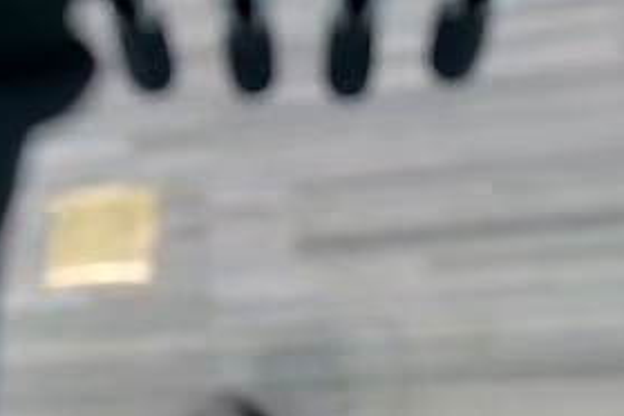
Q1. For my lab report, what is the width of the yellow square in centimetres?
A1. Around 9.9 centimetres.

